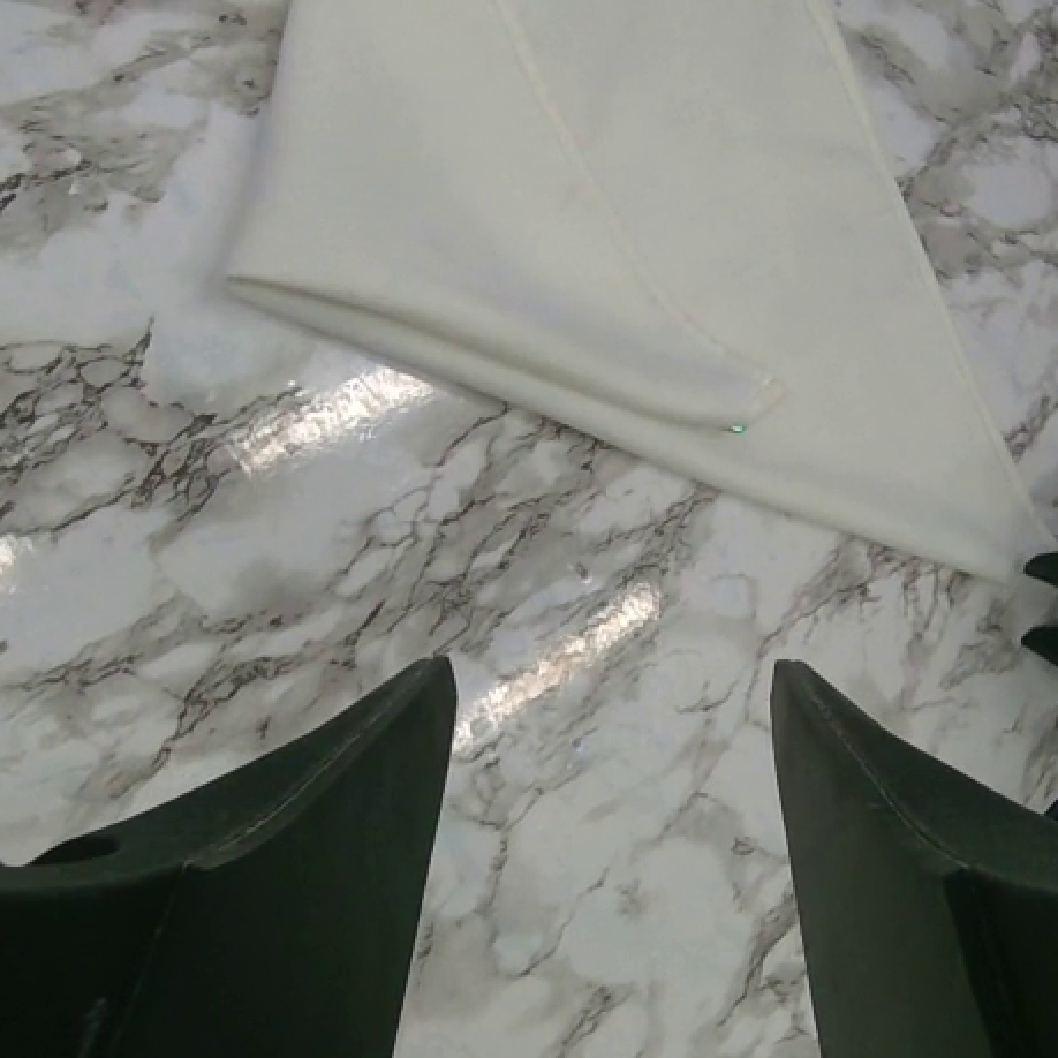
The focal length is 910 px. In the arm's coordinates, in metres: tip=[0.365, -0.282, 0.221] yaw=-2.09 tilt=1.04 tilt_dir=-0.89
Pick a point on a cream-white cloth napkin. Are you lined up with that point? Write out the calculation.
Cream-white cloth napkin: pixel (614, 217)
Spot straight below the gripper: (335, 645)
Error right in the image ≈ 0.107 m
Error up in the image ≈ 0.177 m
Image right, in the arm's axes = (cos(yaw), sin(yaw)) = (cos(-2.09), sin(-2.09)) = (-0.496, -0.868)
Image up, in the arm's axes = (-sin(yaw), cos(yaw)) = (0.868, -0.496)
Move = error right * image right + error up * image up = 0.107 * (-0.496, -0.868) + 0.177 * (0.868, -0.496) = (0.101, -0.181) m
Goal = tip + move = (0.365, -0.282) + (0.101, -0.181) = (0.466, -0.463) m
Distance to move = sqrt(0.101^2 + (-0.181)^2) = 0.207 m
Lined up (within 0.02 m)? 0.207 >= 0.02, so no
